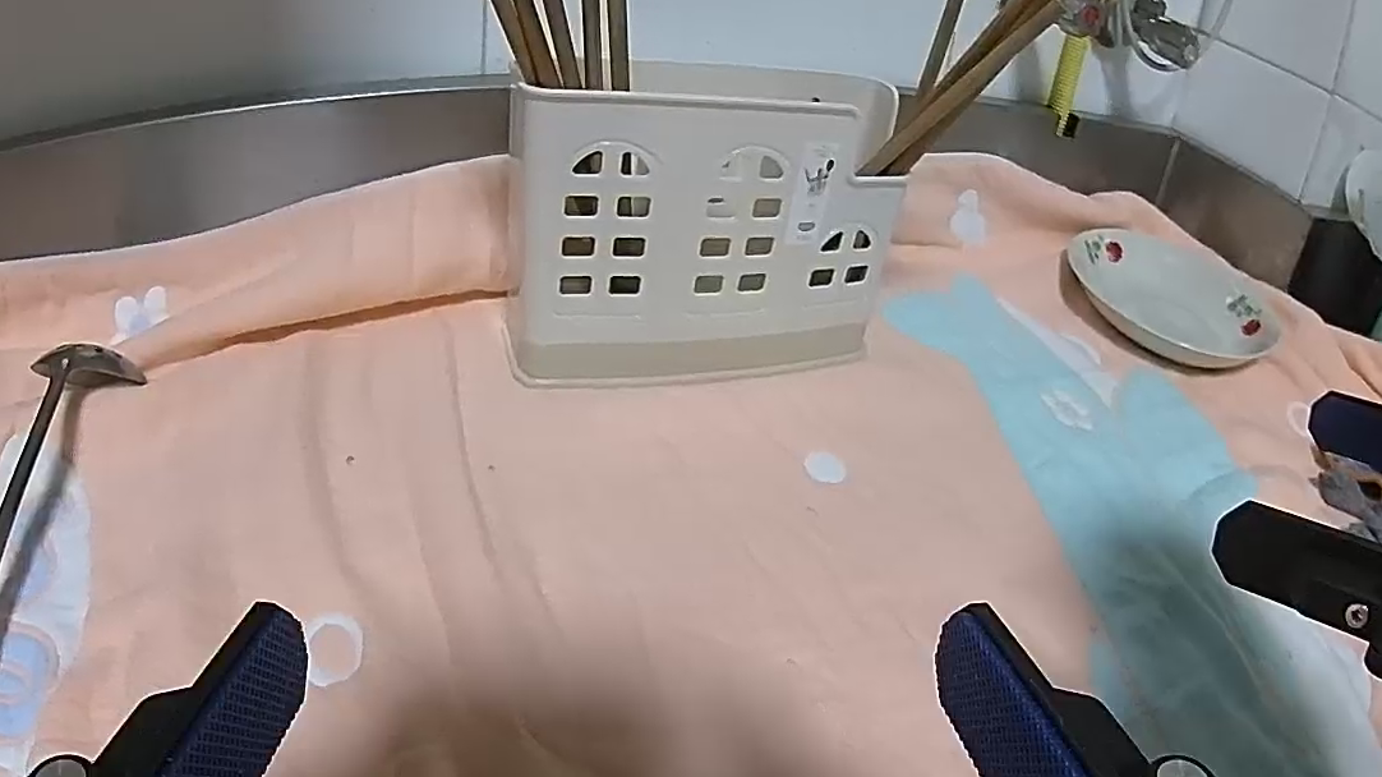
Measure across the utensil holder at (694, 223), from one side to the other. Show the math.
True size ≈ 15.3 cm
Edges: (706, 67), (706, 377)
Size in the image = 377 − 67 = 310 px
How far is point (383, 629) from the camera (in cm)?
24.8
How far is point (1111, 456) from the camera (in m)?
0.36
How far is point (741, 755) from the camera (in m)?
0.22
